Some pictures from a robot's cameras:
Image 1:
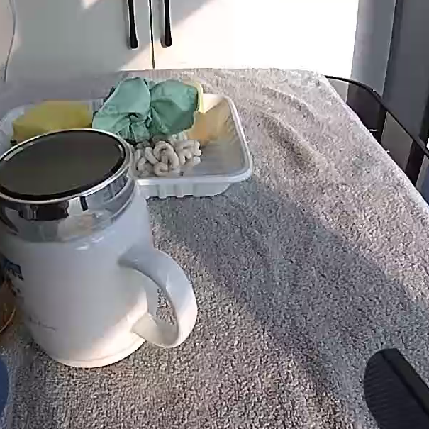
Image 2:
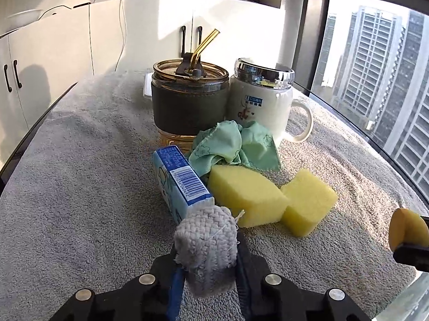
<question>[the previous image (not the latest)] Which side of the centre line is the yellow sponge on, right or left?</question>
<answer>left</answer>
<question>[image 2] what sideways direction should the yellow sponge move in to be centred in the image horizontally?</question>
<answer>left</answer>
